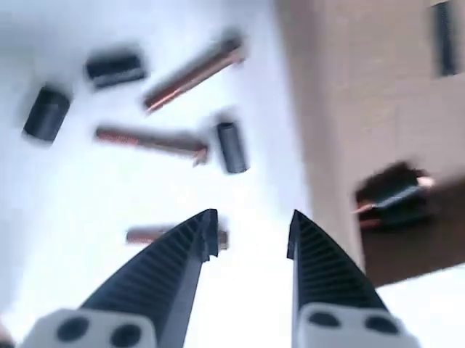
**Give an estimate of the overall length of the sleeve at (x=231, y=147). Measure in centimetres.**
3.6 centimetres

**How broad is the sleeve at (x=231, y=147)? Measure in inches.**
0.6 inches

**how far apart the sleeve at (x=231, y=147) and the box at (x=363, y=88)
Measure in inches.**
4.1 inches

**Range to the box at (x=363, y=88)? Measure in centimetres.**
23.2 centimetres

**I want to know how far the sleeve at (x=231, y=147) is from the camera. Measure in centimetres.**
21.5 centimetres

